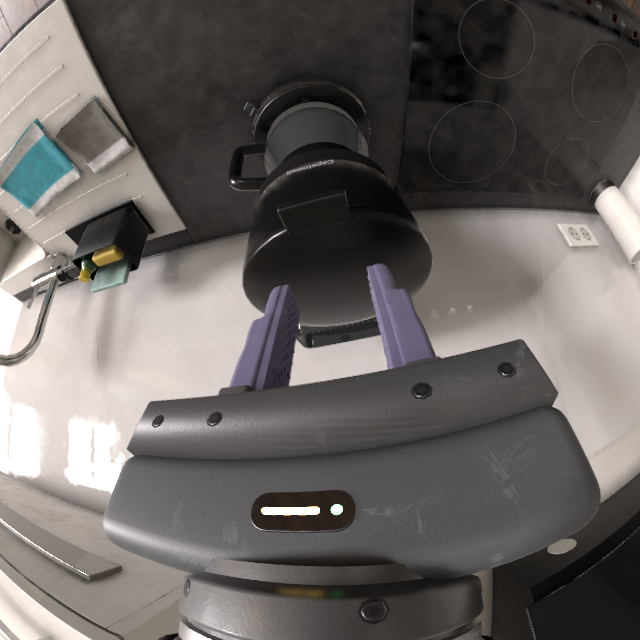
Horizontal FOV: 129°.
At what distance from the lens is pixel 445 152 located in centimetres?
42.5

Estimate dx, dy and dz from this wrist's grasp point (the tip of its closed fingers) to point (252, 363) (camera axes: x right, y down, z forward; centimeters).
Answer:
(-3.1, 3.1, -5.1)

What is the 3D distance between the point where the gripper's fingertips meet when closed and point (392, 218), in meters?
0.07

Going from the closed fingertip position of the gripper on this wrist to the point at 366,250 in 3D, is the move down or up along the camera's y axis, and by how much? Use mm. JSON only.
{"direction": "up", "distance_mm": 31}

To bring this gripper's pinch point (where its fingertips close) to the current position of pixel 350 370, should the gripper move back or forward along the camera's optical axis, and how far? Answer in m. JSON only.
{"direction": "forward", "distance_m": 0.285}

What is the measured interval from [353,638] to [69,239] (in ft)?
2.52

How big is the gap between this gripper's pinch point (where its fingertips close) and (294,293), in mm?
80

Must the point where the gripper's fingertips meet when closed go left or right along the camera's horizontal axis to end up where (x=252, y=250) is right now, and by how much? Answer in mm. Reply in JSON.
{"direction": "left", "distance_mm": 53}

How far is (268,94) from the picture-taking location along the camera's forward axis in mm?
311

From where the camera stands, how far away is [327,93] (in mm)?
291

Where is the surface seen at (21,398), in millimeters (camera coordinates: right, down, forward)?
(-842, 221, 462)

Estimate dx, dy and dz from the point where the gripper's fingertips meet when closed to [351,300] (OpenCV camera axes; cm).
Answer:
(2.1, -0.1, 9.6)

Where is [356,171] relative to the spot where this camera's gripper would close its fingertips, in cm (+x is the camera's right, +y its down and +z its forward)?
(2.1, -9.7, 4.4)

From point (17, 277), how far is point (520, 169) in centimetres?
135.2

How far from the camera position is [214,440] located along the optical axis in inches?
2.37

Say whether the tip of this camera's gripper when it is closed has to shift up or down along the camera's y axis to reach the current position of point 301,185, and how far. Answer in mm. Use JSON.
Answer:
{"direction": "up", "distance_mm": 81}

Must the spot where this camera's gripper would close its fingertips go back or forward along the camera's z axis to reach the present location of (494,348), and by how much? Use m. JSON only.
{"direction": "back", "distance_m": 0.092}

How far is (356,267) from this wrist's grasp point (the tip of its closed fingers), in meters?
0.06

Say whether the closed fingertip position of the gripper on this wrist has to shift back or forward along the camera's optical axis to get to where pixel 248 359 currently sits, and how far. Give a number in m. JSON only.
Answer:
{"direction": "back", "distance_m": 0.048}

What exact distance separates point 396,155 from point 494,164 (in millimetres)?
216
